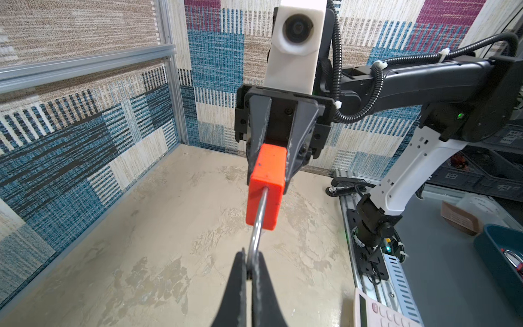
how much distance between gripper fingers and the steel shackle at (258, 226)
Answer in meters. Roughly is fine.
Approx. 0.02 m

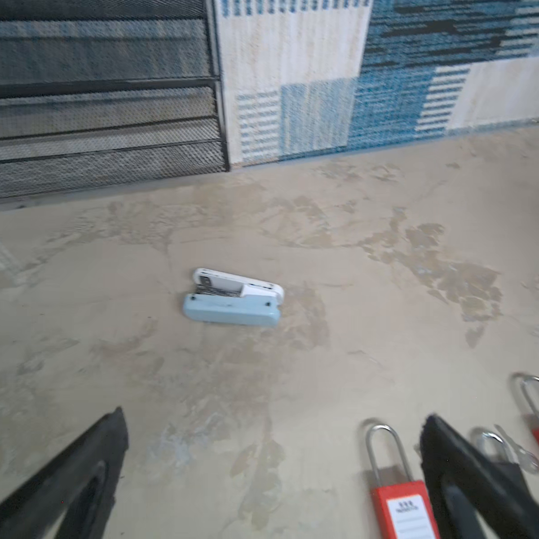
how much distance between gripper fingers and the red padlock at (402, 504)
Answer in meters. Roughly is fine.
Approx. 0.20 m

